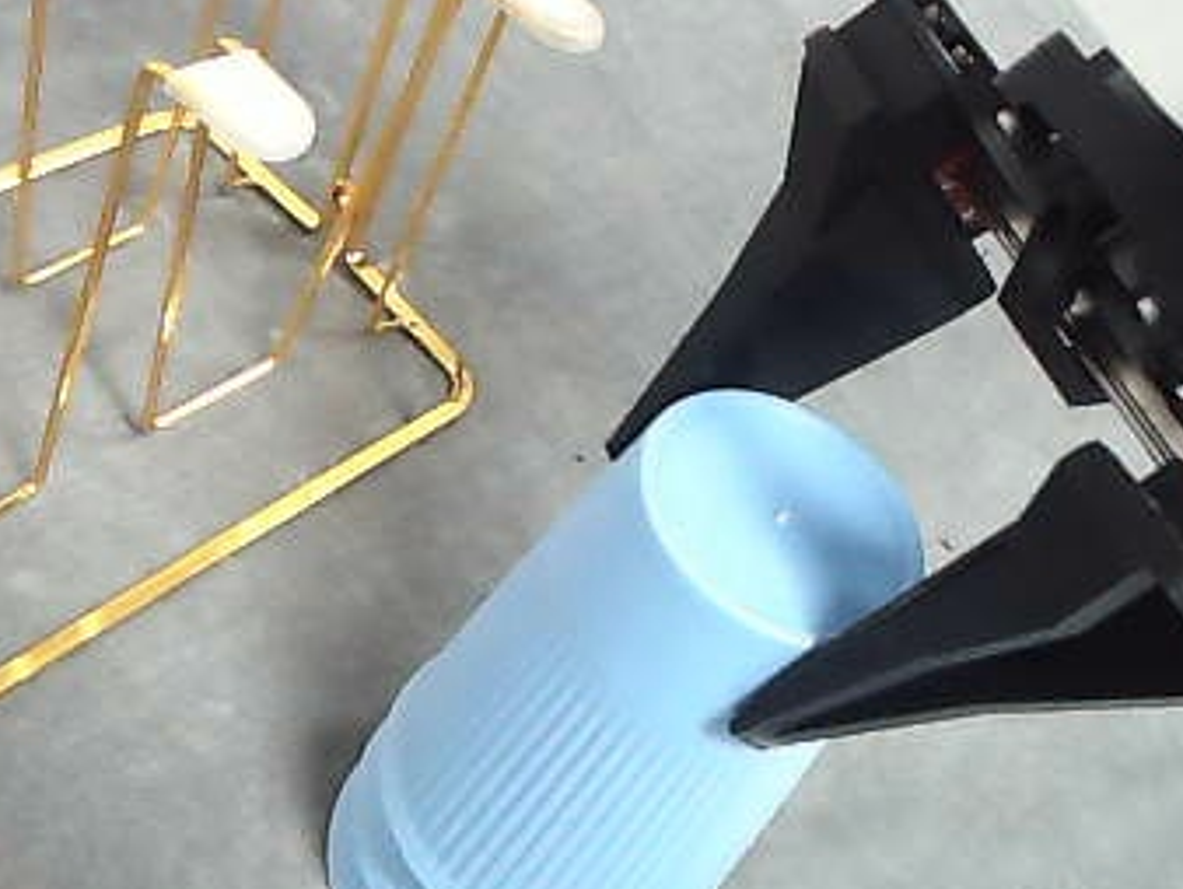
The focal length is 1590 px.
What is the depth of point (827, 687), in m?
0.258
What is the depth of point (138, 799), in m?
0.365
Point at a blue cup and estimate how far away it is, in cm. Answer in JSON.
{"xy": [554, 803], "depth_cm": 30.0}
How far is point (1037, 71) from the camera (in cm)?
25.6
